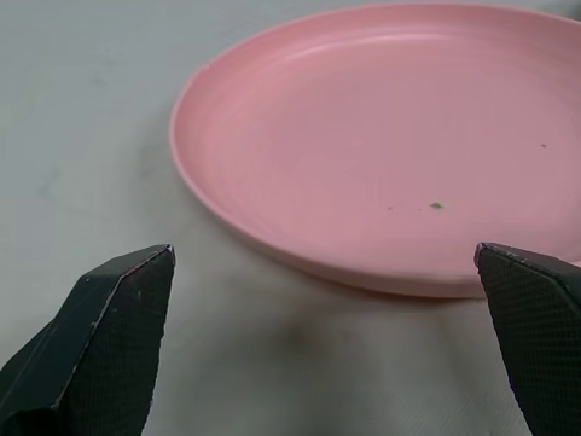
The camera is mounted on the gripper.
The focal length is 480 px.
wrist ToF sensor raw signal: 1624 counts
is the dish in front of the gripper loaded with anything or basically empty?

It's basically empty, with just a few tiny specks on it.

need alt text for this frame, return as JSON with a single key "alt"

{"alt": "Wrist camera view of a pink plate on a pale surface, with two dark gripper fingers at the lower corners."}

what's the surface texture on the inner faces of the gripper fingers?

They have a fine ridged or grid-like texture.

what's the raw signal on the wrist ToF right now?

The wrist ToF raw signal is 1624 counts.

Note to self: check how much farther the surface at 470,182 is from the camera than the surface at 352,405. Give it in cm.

My estimate is 5.5 cm.

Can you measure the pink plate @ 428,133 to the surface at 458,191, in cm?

They're about 3.8 cm apart.

